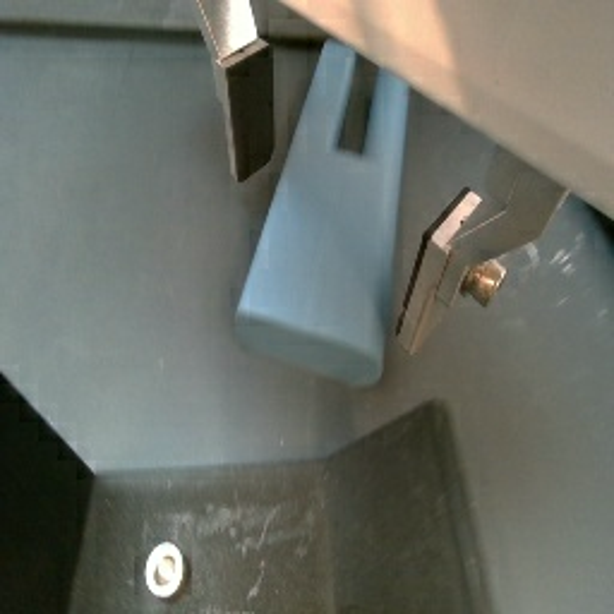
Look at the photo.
Query: the camera and pixel [552, 140] less than 20 millimetres apart?
(1) Yes
(2) No
Result: (2)
Query: Ranking pixel [596, 452] and pixel [591, 34] by distance from the camera, which comes out farther?
(1) pixel [591, 34]
(2) pixel [596, 452]
Result: (2)
Query: Which one is more distant from the lens: pixel [459, 46] or pixel [238, 312]?
(1) pixel [459, 46]
(2) pixel [238, 312]
Result: (2)
Query: What depth would a depth sensor at the camera report for pixel [56, 118]?
(1) 396 millimetres
(2) 200 millimetres
(3) 101 millimetres
(4) 782 millimetres
Result: (2)
